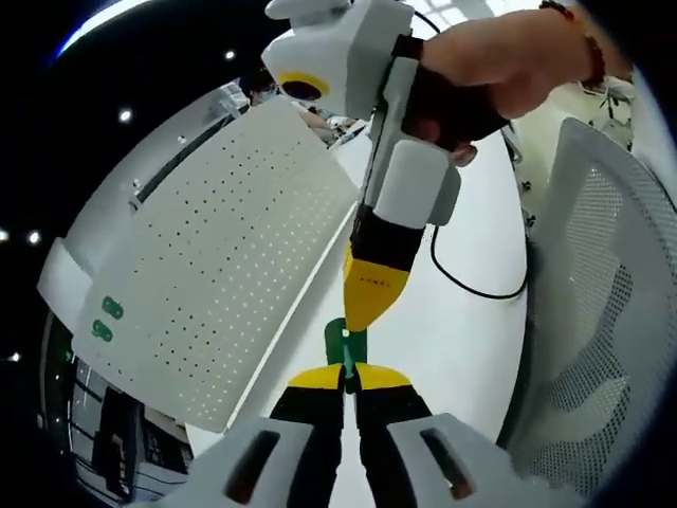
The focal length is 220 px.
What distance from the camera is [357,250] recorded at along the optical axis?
87 mm

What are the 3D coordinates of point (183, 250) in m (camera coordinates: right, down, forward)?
(-0.276, -0.015, 0.313)

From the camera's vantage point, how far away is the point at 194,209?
32.5cm

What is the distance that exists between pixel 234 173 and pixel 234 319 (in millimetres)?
281

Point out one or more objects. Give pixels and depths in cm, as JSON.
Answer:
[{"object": "white pegboard", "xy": [227, 249], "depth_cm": 37.2}, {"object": "white desk", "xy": [465, 318], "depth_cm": 23.3}]

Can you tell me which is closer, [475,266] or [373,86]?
[373,86]

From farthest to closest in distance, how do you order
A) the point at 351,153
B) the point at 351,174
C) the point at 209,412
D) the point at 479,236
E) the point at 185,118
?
the point at 185,118 > the point at 351,153 > the point at 351,174 > the point at 209,412 > the point at 479,236

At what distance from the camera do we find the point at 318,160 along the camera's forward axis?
52.2 cm

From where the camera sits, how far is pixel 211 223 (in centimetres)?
34.9

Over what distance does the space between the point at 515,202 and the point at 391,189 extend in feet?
1.110

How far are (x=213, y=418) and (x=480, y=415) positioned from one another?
1.530 feet

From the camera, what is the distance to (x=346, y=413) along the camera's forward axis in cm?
24.1

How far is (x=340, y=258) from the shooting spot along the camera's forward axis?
485mm

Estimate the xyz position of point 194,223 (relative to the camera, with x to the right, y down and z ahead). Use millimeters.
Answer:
(-264, -62, 326)

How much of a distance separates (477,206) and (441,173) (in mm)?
330

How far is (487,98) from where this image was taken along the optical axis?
7.7cm

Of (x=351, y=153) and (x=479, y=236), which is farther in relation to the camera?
(x=351, y=153)

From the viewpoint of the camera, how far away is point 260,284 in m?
0.417
